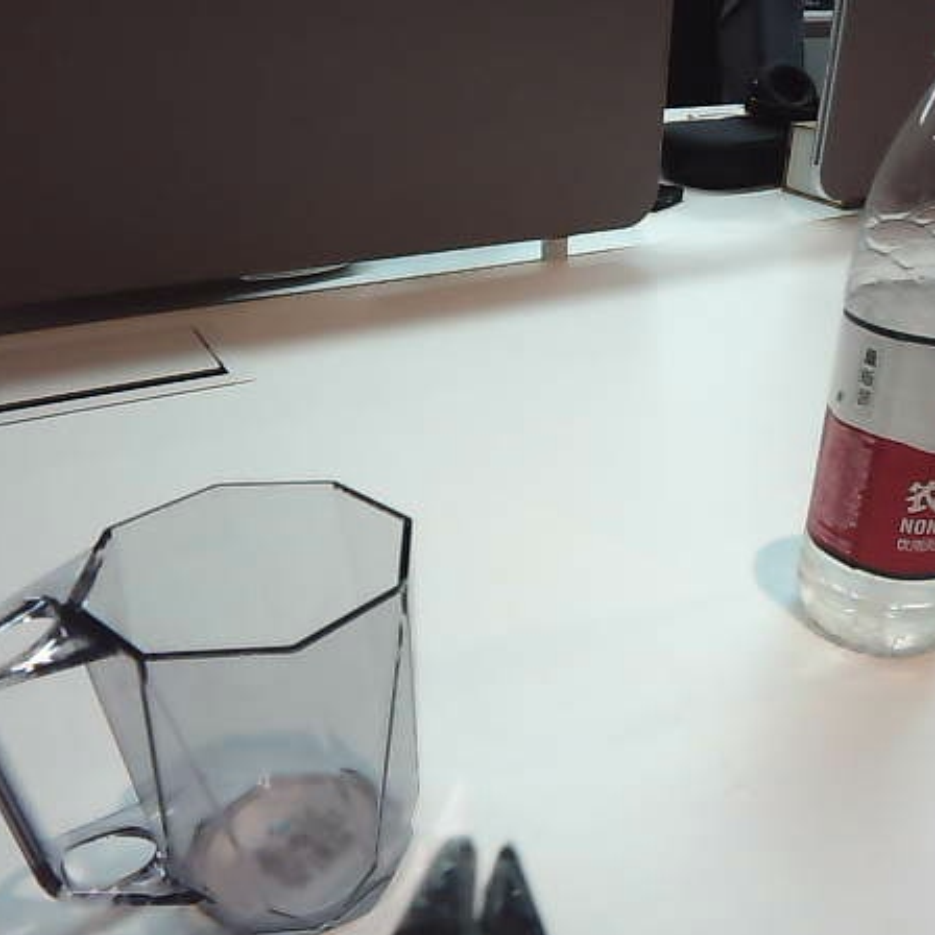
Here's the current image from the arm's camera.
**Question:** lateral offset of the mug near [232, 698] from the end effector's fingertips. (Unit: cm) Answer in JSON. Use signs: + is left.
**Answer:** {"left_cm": 6.8}

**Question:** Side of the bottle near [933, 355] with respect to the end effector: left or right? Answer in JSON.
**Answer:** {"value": "right"}

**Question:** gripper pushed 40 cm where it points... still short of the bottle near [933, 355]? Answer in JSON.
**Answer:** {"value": false}

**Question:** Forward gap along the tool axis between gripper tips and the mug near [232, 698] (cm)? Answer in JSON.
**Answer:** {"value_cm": 9.8}

